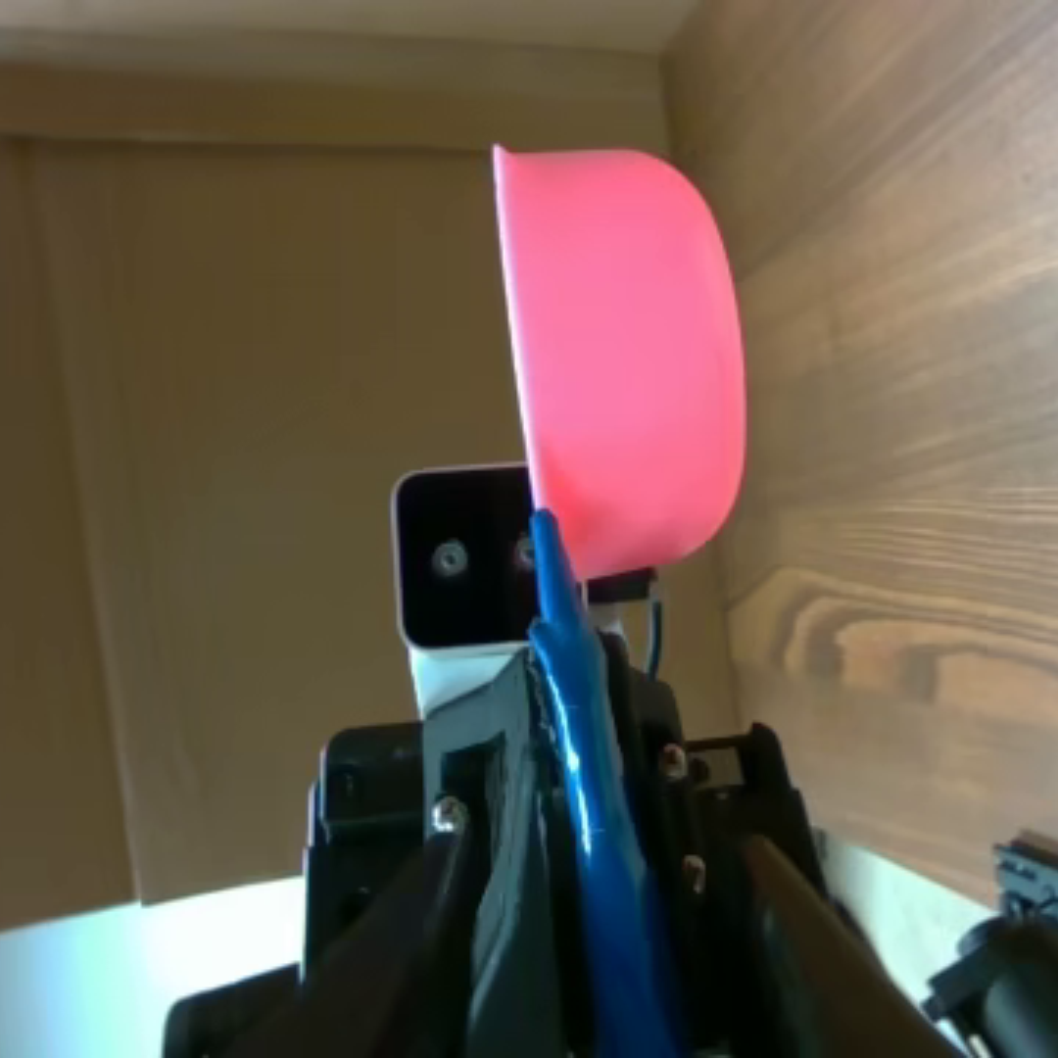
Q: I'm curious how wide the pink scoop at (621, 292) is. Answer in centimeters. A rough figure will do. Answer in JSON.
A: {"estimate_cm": 3}
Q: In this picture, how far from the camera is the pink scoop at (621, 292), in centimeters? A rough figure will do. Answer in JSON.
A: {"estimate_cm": 13}
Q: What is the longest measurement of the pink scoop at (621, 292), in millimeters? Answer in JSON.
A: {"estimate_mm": 62}
